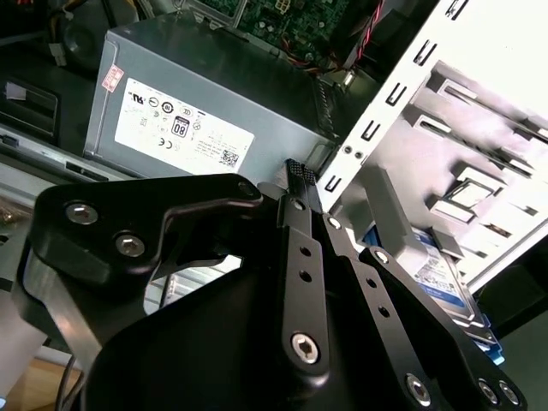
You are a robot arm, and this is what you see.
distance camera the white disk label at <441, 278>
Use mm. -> 346 mm, roughly.
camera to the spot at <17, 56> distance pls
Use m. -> I'd say 0.298 m.
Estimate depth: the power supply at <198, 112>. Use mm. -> 196 mm.
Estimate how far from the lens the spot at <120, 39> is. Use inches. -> Approximately 6.9 in.
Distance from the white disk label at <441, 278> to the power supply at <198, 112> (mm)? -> Looks like 294 mm.
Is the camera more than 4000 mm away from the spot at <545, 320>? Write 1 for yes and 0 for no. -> 0
